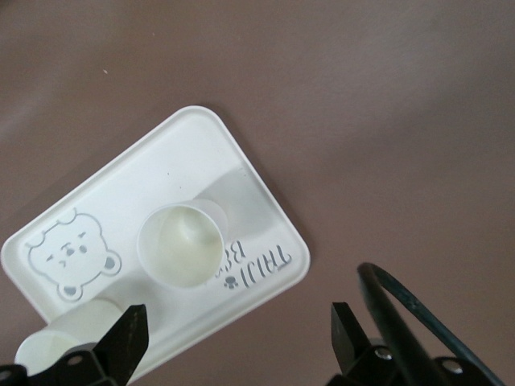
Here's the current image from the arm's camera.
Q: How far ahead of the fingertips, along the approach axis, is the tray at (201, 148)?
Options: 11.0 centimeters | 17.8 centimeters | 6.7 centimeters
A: 17.8 centimeters
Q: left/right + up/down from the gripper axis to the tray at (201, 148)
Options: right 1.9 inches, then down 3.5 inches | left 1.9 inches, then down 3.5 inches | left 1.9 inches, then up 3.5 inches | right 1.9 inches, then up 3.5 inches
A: left 1.9 inches, then up 3.5 inches
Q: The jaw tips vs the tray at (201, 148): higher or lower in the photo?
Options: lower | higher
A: lower
